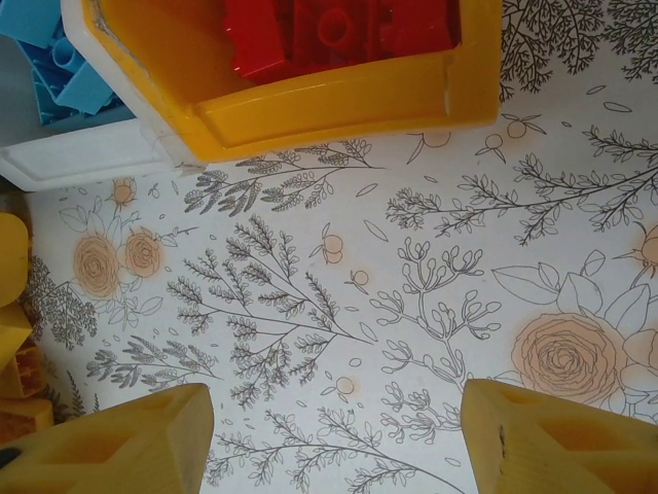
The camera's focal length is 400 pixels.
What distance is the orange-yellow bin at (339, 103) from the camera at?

Estimated at 13.9 cm.

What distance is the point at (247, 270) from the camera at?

Estimated at 20.9 cm.

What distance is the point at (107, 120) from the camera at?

Estimated at 19.9 cm.

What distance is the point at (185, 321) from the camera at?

Estimated at 22.9 cm.

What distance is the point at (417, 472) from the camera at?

Estimated at 18.8 cm.

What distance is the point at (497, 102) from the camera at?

Estimated at 12.6 cm.

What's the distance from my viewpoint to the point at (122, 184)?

Its depth is about 23.4 cm.

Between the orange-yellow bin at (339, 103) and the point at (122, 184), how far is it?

Roughly 15.8 cm.

